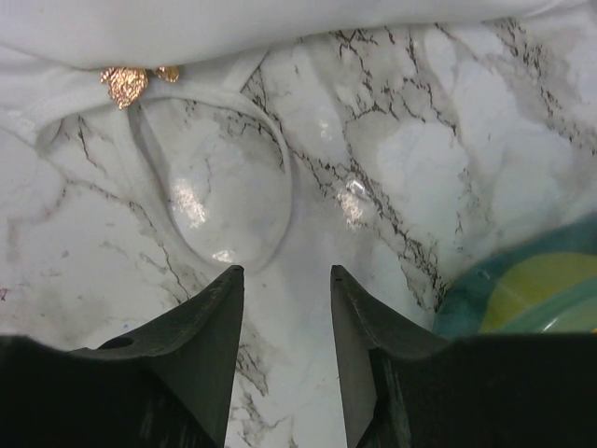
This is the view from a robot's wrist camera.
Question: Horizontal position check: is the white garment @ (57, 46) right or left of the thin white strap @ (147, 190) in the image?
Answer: left

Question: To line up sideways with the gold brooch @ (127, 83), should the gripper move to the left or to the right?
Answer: left

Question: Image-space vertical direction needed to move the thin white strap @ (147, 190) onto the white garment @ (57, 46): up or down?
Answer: up

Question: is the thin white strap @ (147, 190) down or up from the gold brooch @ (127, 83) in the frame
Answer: down

